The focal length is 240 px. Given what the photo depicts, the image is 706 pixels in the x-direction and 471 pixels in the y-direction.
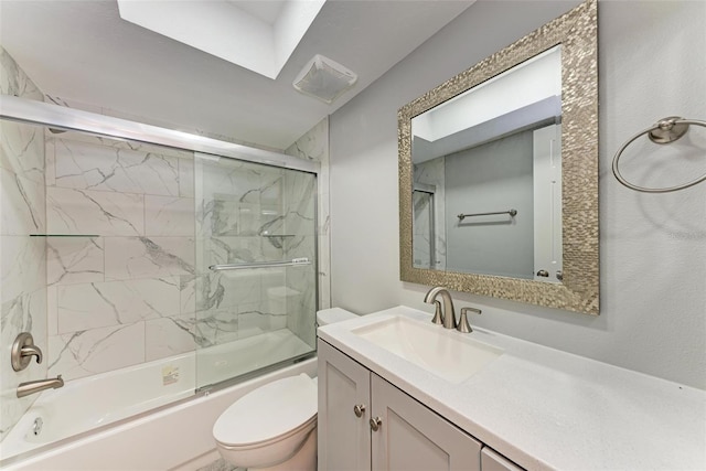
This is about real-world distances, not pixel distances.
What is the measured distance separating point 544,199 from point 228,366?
1930 millimetres

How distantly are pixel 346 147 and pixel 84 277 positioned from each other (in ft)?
6.58

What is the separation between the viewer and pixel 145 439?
123 centimetres

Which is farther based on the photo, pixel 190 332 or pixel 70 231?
pixel 190 332

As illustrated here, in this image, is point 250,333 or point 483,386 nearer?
point 483,386

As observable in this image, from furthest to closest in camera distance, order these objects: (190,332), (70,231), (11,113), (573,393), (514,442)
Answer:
(190,332) → (70,231) → (11,113) → (573,393) → (514,442)

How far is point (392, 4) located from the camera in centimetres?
98

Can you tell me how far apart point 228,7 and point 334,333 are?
5.41 ft

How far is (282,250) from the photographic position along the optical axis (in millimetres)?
1927

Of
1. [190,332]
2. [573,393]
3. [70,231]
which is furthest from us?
[190,332]

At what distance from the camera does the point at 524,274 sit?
873 millimetres

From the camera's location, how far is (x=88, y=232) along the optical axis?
1.69m

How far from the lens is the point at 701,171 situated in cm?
57

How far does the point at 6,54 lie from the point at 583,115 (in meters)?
2.45

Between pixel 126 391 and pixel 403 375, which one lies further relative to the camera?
pixel 126 391

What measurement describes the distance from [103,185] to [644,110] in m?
2.76

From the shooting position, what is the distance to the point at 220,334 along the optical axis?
1646 mm

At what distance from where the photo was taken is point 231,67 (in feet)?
4.30

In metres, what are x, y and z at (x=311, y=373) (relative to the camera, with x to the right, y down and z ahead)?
(-0.31, 1.03, 1.82)

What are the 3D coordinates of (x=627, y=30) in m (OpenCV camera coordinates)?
(0.74, -0.55, 0.66)

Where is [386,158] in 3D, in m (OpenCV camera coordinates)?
(0.19, -0.45, 1.41)

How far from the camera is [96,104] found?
5.47 ft

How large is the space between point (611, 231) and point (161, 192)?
2586mm
